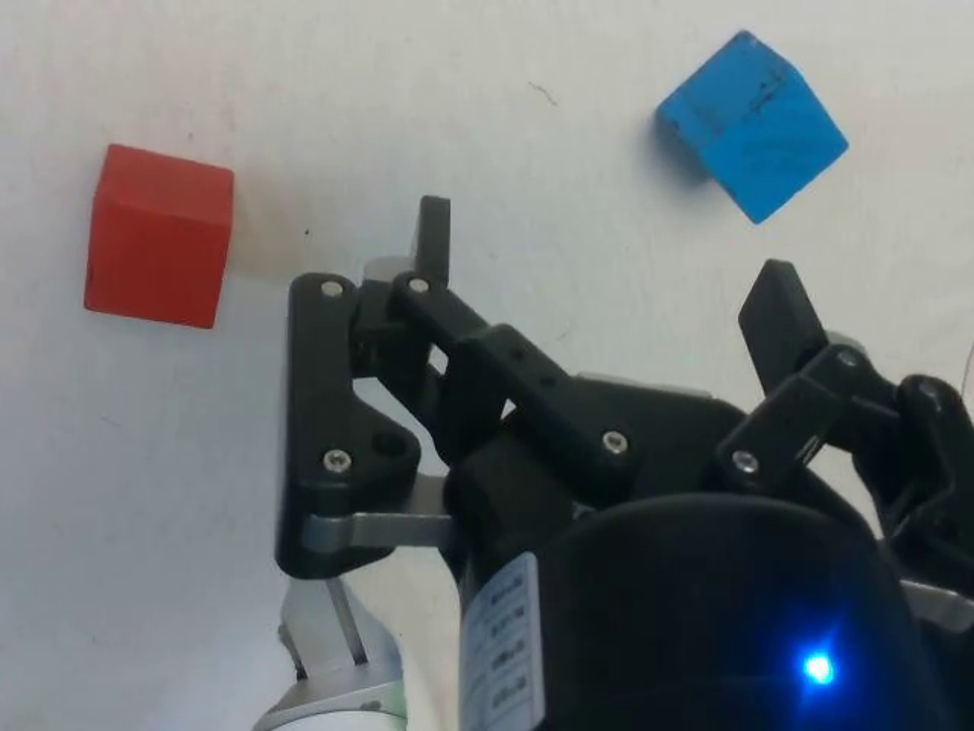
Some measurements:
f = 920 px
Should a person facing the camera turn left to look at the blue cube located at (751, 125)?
yes
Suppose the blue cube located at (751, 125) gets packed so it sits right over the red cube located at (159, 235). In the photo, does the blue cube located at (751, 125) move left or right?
left
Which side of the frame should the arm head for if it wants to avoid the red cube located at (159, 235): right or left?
right
